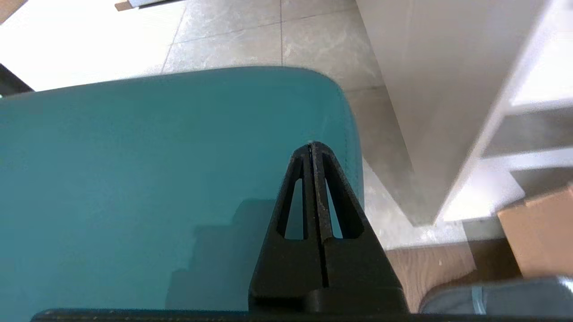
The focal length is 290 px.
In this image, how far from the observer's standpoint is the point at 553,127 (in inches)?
27.86

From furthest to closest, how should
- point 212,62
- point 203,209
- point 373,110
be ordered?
point 212,62 → point 373,110 → point 203,209

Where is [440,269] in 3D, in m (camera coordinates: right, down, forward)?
(0.361, 0.251, 0.673)

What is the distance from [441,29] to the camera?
540mm

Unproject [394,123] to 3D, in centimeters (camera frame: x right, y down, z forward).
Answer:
(35.3, -13.4, 94.5)

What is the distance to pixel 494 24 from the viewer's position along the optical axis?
37.1 cm

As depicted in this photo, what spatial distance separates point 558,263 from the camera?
0.491 meters

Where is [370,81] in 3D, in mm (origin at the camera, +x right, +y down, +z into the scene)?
(316, -314, 1086)

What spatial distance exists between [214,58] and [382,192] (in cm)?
101.5

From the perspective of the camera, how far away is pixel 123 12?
5.935 ft

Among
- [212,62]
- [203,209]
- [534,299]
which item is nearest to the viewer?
[203,209]

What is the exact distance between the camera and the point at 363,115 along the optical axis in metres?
0.995

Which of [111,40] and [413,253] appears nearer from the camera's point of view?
[413,253]

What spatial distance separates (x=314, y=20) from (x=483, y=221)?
1139 millimetres

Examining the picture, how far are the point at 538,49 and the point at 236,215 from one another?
36.6 cm

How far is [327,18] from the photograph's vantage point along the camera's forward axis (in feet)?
4.505

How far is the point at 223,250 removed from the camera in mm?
168

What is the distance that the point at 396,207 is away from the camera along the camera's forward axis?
2.564ft

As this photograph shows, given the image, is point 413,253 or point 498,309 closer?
point 498,309

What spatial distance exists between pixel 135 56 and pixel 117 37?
282mm

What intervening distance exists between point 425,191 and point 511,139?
24.5 cm

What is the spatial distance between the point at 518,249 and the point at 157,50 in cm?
167.2

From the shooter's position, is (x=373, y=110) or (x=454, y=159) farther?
(x=373, y=110)
